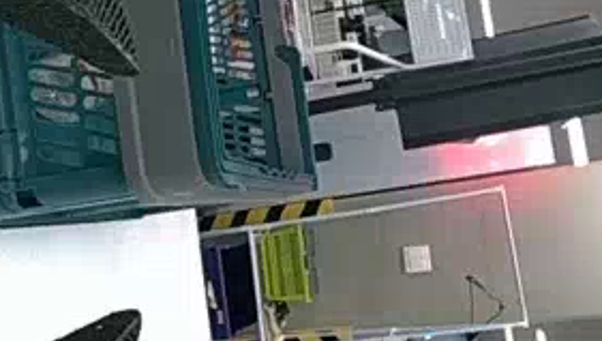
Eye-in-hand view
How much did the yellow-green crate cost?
I can't tell what the yellow-green crate cost from a photo.
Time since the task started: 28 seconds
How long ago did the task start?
The task started 28 seconds ago.
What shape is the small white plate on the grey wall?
The small white plate on the wall is roughly square.
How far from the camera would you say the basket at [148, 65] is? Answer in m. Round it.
0.3 metres
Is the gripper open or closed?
It looks open.
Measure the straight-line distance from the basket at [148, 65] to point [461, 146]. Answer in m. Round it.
2.1 metres
